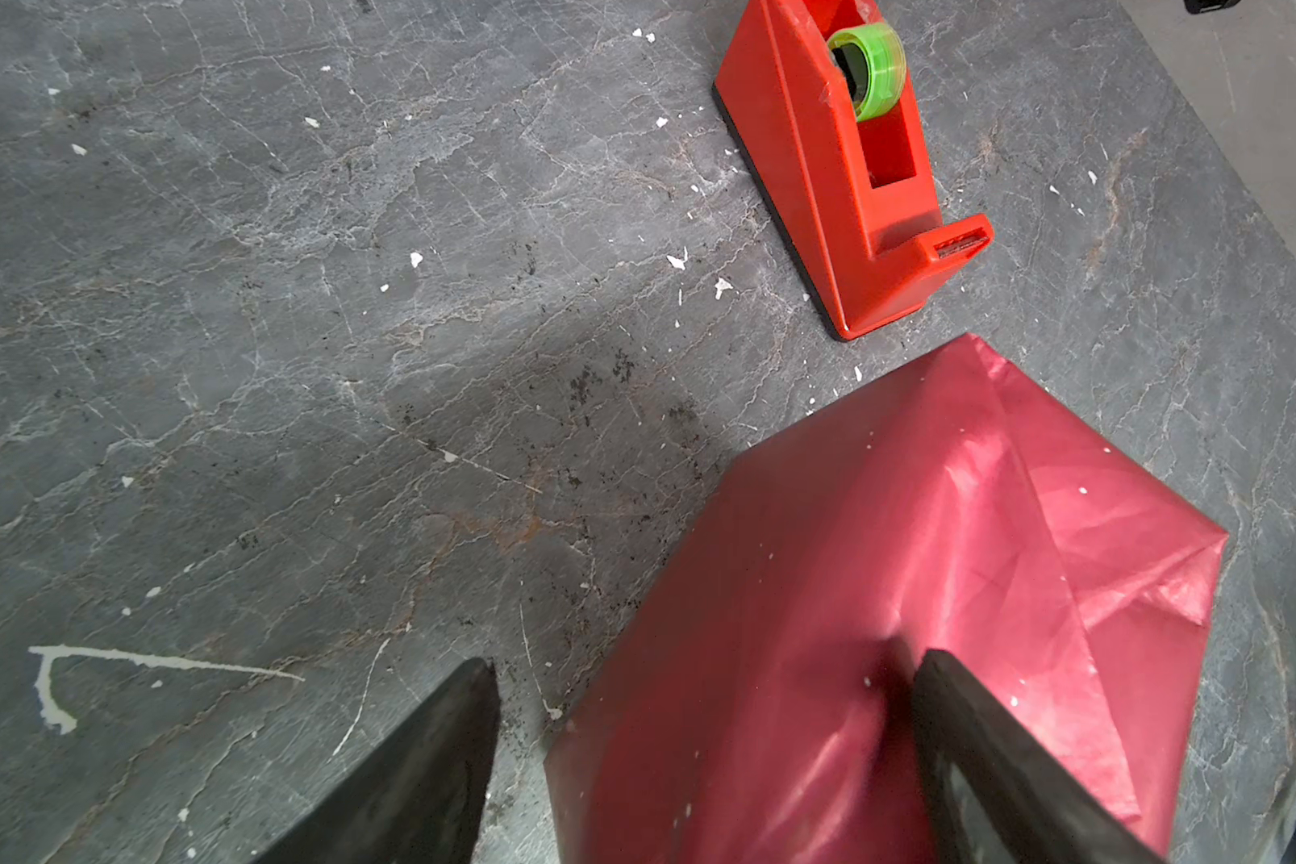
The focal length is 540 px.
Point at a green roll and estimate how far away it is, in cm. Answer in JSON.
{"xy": [864, 48], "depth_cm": 23.1}
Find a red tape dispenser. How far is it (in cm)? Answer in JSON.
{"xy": [816, 94], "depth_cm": 23.4}
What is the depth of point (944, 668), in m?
0.081
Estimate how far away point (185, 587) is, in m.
0.169
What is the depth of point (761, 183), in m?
0.290
